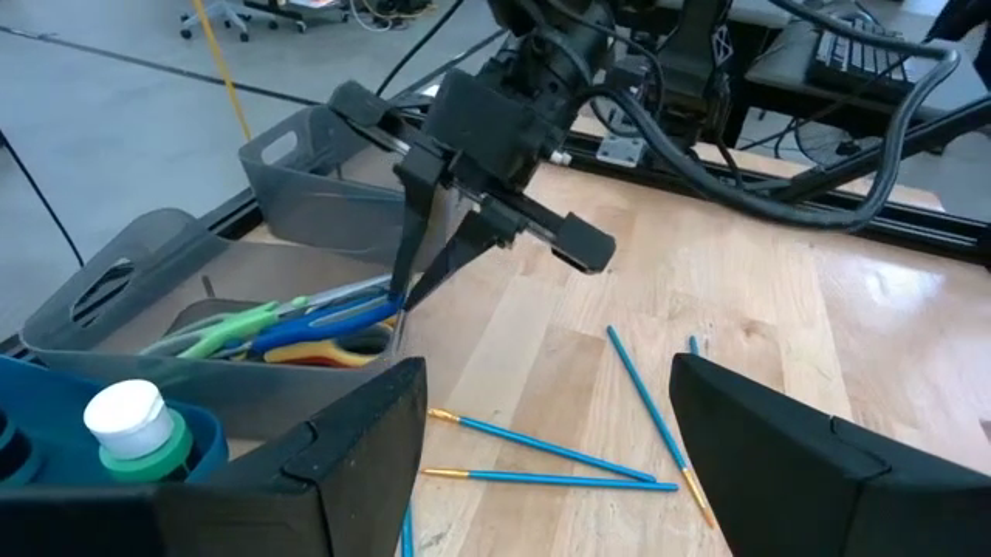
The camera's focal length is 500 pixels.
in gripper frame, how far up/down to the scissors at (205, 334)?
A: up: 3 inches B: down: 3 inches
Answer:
B
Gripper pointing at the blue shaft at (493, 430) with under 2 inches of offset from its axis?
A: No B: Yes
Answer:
A
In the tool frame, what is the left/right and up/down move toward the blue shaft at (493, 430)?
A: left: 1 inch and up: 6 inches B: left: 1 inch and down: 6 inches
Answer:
B
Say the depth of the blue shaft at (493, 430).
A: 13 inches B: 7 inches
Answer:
A
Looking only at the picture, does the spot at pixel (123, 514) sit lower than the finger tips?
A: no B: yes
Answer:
B
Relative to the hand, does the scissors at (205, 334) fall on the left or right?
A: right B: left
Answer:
B
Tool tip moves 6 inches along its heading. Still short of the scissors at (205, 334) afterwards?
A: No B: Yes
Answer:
B
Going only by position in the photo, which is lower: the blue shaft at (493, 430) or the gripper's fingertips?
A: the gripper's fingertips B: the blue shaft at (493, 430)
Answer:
B
